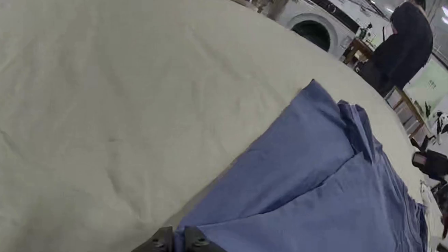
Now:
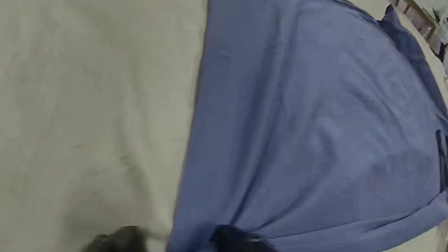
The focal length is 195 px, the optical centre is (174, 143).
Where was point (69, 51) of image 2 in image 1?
[89, 135]
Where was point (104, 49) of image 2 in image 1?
[127, 151]
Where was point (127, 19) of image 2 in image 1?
[155, 116]
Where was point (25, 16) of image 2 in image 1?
[48, 47]
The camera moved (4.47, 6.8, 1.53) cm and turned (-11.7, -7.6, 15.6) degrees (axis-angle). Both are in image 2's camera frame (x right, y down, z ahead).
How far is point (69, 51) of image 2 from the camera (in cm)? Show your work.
In image 1: (89, 135)
Lens distortion: too large to triangulate
Estimated depth ≈ 16.4 cm
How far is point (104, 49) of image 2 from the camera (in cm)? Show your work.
In image 1: (127, 151)
Lens distortion: too large to triangulate
Estimated depth ≈ 16.2 cm
